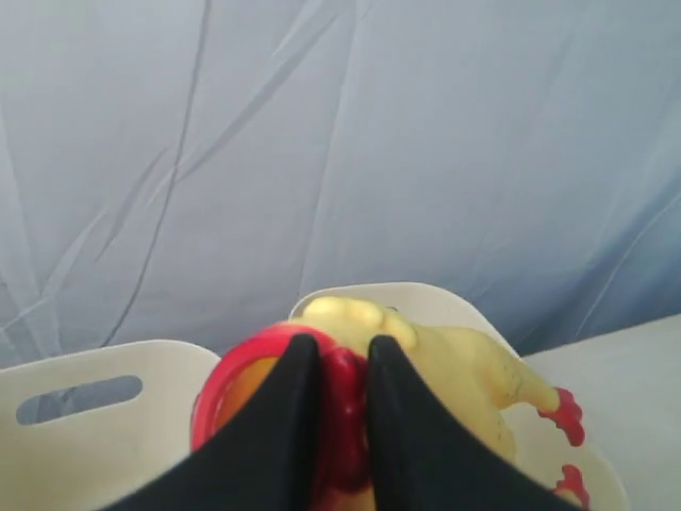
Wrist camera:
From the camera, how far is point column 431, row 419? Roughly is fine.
3 in.
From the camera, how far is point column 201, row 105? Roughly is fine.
16 in.
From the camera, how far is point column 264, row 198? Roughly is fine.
19 in.
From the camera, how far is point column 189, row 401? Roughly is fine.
15 in.
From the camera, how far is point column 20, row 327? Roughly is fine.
19 in.
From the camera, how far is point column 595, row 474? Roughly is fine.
13 in.
